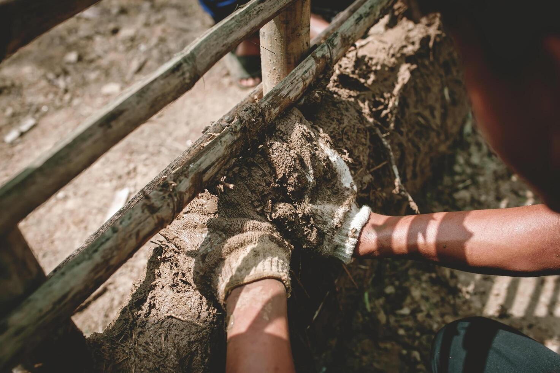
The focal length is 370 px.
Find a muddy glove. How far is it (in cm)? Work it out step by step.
Pixel: (314, 189)
Endpoints: (285, 115), (345, 262)
Size in the image = √((345 − 285)² + (262 − 115)²) = 159 px
Actual size ≈ 19.6 cm
Distance = focal length × actual size / size in the image = 370 × 19.6 / 159 = 45.6 cm
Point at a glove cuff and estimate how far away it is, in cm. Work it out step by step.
Pixel: (350, 233)
Endpoints: (338, 258), (363, 206)
Size in the image = √((363 − 338)² + (258 − 206)²) = 58 px
Actual size ≈ 7.3 cm
Distance = focal length × actual size / size in the image = 370 × 7.3 / 58 = 46.6 cm
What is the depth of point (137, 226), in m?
0.35
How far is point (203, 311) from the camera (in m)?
0.42
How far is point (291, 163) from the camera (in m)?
0.45
